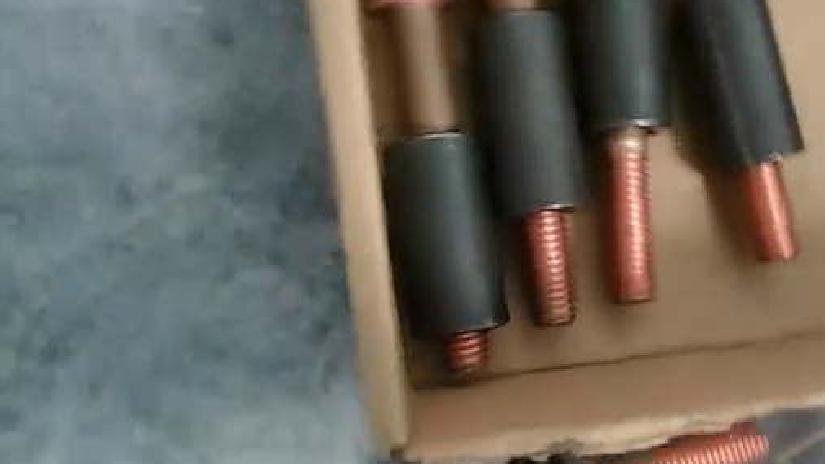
(1) When the copper bolt near (x=631, y=272) is dragged toward the photo's centre, which side of it trails, right or left? Format: JSON
Solution: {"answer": "right"}
(2) Which way should the copper bolt near (x=631, y=272) be pushed to move it toward the nearest side edge of the photo, right or left? Format: JSON
Solution: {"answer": "right"}
